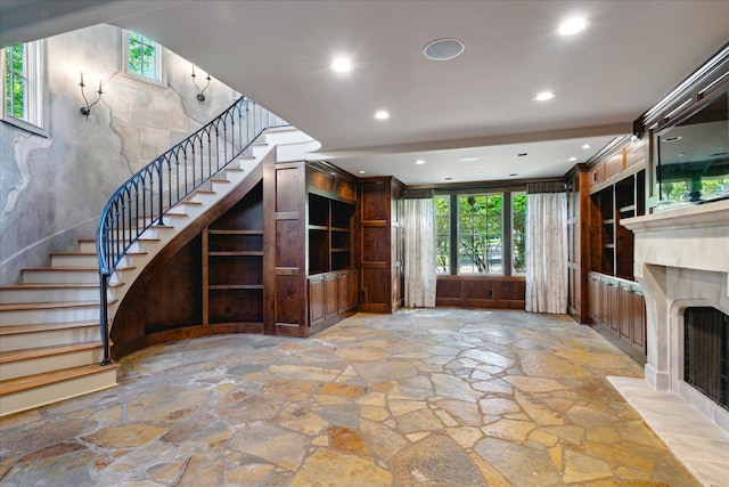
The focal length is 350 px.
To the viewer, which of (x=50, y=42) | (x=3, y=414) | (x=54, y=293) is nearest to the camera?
(x=3, y=414)

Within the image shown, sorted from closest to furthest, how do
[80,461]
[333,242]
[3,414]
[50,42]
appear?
[80,461] → [3,414] → [50,42] → [333,242]

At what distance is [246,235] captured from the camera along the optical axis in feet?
18.0

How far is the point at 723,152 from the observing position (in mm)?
2404

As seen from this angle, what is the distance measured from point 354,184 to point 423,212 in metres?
1.57

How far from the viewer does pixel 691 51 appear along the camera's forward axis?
245 cm

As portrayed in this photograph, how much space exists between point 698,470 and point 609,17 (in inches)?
103

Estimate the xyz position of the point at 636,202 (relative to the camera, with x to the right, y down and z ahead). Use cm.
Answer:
(299, -45, 391)

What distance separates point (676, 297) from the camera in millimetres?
2980

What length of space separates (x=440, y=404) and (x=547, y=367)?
1.54m

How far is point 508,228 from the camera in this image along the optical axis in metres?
7.14

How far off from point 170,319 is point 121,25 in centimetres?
407

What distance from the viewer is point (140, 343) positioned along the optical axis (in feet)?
14.7

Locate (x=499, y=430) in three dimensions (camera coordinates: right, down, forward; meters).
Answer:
(0.95, 1.31, 2.50)

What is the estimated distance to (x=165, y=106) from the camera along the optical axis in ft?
19.0

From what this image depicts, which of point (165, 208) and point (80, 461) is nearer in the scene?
point (80, 461)

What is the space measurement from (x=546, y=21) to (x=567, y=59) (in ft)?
1.97

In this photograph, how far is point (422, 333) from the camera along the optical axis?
17.1ft

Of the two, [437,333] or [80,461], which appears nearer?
[80,461]

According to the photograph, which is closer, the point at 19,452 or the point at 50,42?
the point at 19,452

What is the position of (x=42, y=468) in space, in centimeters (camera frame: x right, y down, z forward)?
(-190, 132, 209)

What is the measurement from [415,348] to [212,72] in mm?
3630

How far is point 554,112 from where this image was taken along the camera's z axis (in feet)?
11.6
